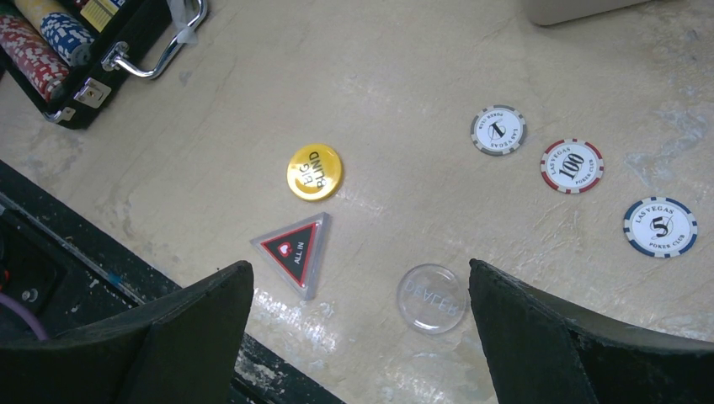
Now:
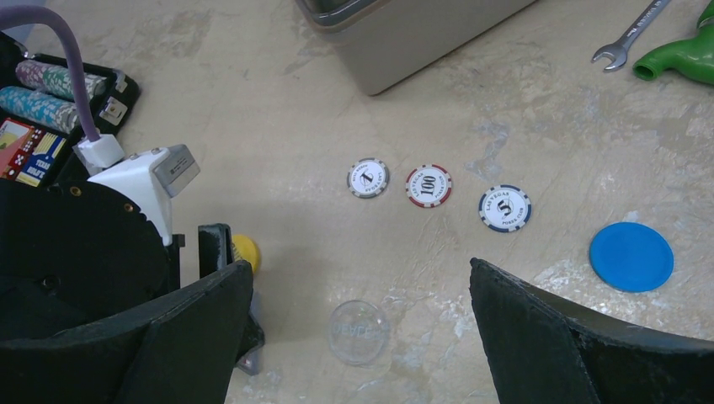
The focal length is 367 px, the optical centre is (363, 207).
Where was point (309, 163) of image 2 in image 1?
[430, 87]
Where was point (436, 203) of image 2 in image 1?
[574, 190]
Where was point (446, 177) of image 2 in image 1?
[599, 163]
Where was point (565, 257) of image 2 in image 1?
[712, 311]
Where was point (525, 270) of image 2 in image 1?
[655, 307]
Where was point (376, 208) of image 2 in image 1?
[497, 170]
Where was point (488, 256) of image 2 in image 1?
[614, 274]
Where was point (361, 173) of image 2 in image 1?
[492, 122]
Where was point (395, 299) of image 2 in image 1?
hidden
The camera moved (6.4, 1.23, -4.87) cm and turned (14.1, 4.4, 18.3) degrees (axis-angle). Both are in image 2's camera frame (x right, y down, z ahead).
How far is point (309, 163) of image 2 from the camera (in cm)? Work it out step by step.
Same point in image 1: (430, 87)
Lens distortion: small
Corrected for the turn = (430, 87) rotated by (-14.1, -4.4, -18.3) degrees = (374, 171)
Disparity in x = 374 - 309 = 65 px
Pixels from centre = 374 - 363 = 11 px
Depth = (focal length * move right - pixels from centre * move ahead) / disparity = (367 * 6.4 - 11 * (-4.87)) / 65 = (2348.8 - (-53.57)) / 65 = 2402.37 / 65 = 37.0 cm
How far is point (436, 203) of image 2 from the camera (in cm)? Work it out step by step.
Same point in image 1: (574, 190)
Lens distortion: small
Corrected for the turn = (574, 190) rotated by (-14.1, -4.4, -18.3) degrees = (537, 220)
Disparity in x = 537 - 436 = 101 px
Pixels from centre = 537 - 363 = 174 px
Depth = (focal length * move right - pixels from centre * move ahead) / disparity = (367 * 6.4 - 174 * (-4.87)) / 101 = (2348.8 - (-847.38)) / 101 = 3196.18 / 101 = 31.6 cm
